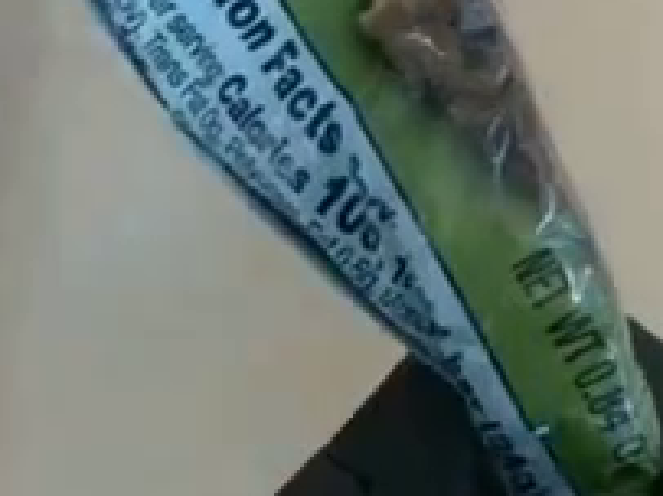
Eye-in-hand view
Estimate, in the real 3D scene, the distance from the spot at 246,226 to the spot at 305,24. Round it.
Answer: 7 cm
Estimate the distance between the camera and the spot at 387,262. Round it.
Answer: 8 cm
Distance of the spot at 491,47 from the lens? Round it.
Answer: 8 cm
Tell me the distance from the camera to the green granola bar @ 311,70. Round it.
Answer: 8 cm
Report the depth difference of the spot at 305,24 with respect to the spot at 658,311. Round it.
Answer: -7 cm
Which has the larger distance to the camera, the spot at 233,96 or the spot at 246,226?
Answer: The spot at 246,226
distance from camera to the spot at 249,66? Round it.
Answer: 8 cm
